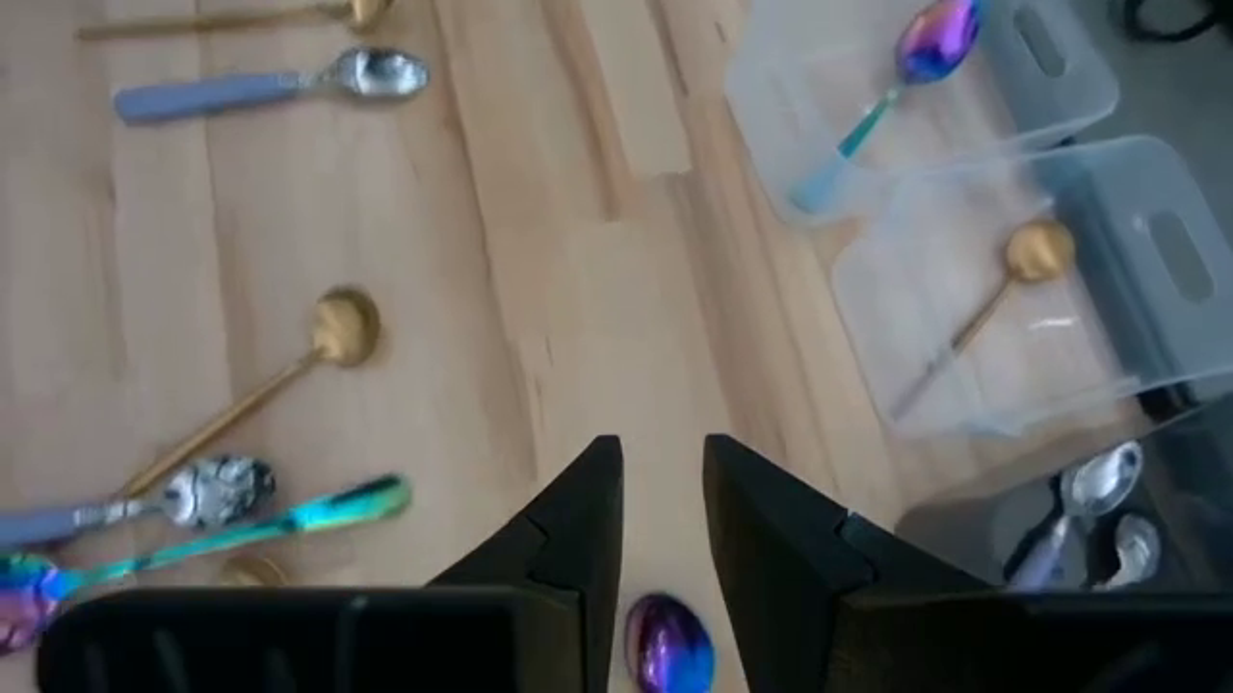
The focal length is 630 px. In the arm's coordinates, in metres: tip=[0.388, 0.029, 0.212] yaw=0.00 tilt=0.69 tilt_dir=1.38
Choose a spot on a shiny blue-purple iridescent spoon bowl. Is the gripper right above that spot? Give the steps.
Shiny blue-purple iridescent spoon bowl: at (669, 641)
Where the gripper would land: (567, 521)
Error right in the image ~ 0.045 m
Error up in the image ~ -0.053 m
Image right, in the arm's axes = (cos(yaw), sin(yaw)) = (cos(0.00), sin(0.00)) = (1.000, 0.000)
Image up, in the arm's axes = (-sin(yaw), cos(yaw)) = (0.000, 1.000)
Move = error right * image right + error up * image up = 0.045 * (1.000, 0.000) + (-0.053) * (0.000, 1.000) = (0.045, -0.053) m
Target = tip + move = (0.388, 0.029) + (0.045, -0.053) = (0.433, -0.024) m
Length of the move = sqrt(0.045**2 + (-0.053)**2) = 0.070 m
Lined up (within 0.02 m)? 0.070 >= 0.02, so no
